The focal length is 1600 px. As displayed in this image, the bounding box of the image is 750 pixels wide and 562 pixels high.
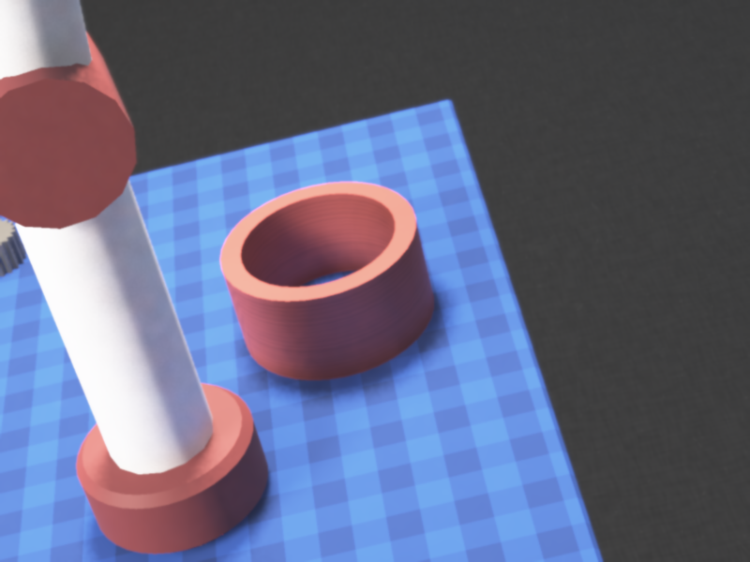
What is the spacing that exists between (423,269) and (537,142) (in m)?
1.595

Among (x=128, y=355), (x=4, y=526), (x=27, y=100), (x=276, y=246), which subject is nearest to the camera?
(x=27, y=100)

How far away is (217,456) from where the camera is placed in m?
0.671

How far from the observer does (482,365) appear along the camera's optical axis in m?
0.738

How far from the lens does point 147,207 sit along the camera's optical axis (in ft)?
2.992

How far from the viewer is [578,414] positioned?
1.846 metres

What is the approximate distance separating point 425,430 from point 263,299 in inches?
3.79

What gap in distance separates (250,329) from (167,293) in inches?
4.47

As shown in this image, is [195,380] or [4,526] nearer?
[195,380]

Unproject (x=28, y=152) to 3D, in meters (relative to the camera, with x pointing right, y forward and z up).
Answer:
(-0.123, 0.565, 0.046)

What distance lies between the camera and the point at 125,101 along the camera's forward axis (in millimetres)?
2703

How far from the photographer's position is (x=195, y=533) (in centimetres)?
67.1

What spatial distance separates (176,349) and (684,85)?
6.021ft

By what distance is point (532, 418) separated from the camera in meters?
0.702

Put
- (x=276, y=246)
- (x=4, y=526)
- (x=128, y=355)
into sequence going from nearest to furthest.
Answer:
(x=128, y=355) < (x=4, y=526) < (x=276, y=246)

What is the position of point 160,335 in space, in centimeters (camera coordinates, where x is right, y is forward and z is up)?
(-8.6, 64.0, -2.2)

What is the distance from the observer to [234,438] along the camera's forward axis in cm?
67.8

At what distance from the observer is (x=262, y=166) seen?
0.923 meters

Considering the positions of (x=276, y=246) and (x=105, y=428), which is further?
(x=276, y=246)

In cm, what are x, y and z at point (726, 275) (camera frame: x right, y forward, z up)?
(43.9, 199.5, 0.6)

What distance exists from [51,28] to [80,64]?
0.021 metres

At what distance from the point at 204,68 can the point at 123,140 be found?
219.7 centimetres

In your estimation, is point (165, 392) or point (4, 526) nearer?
point (165, 392)
